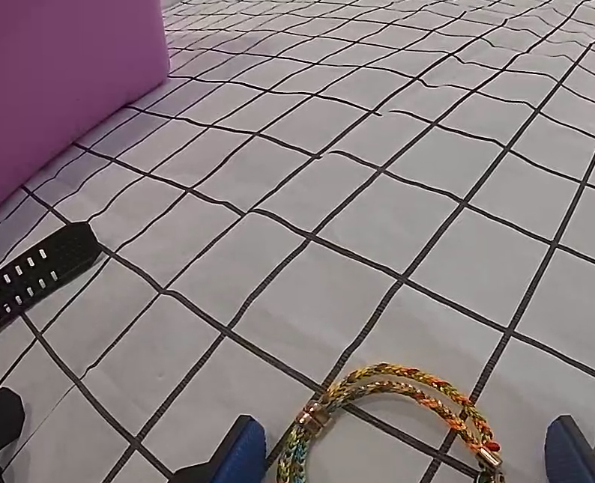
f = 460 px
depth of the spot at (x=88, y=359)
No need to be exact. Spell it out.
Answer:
six inches
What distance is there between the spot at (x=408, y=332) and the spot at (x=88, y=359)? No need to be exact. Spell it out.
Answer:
four inches
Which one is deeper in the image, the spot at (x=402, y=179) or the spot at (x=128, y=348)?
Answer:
the spot at (x=402, y=179)
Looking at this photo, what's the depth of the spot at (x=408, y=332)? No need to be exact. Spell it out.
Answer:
five inches
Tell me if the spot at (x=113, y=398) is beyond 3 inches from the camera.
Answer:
yes
